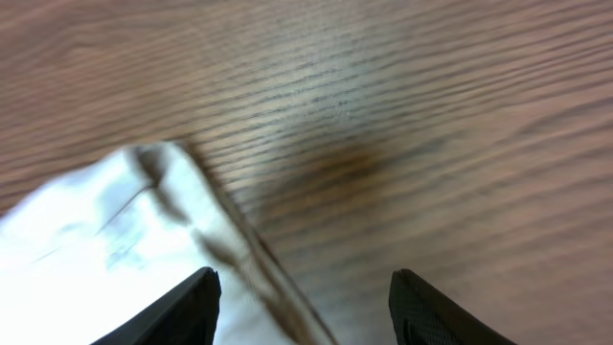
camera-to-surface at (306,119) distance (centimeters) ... 14
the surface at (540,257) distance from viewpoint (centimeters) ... 14
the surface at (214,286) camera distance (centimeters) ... 9
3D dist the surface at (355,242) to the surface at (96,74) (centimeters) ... 15
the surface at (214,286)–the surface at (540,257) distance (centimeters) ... 15
